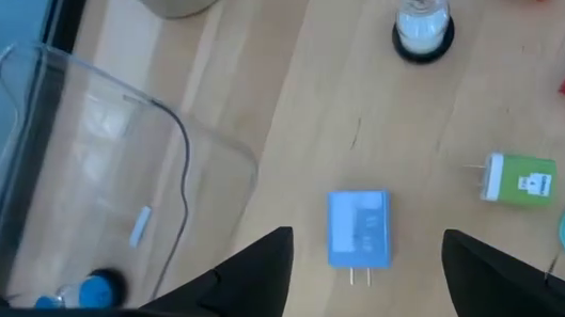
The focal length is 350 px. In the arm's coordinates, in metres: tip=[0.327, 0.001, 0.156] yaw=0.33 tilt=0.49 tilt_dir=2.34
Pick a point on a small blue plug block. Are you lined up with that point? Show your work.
Small blue plug block: at (361, 227)
Where the gripper would land: (395, 226)
Offset right in the image ≈ -0.022 m
Offset up in the image ≈ 0.000 m
Image right, in the arm's axes = (cos(yaw), sin(yaw)) = (cos(0.33), sin(0.33)) = (0.946, 0.324)
Image up, in the arm's axes = (-sin(yaw), cos(yaw)) = (-0.324, 0.946)
Move = offset right × image right + offset up × image up = -0.022 × (0.946, 0.324) + 0.000 × (-0.324, 0.946) = (-0.021, -0.007) m
Goal = tip + move = (0.327, 0.001) + (-0.021, -0.007) = (0.306, -0.006) m
Distance to move = √((-0.021)² + (-0.007)²) = 0.022 m
Lined up (within 0.02 m)? 0.022 ≥ 0.02, so no
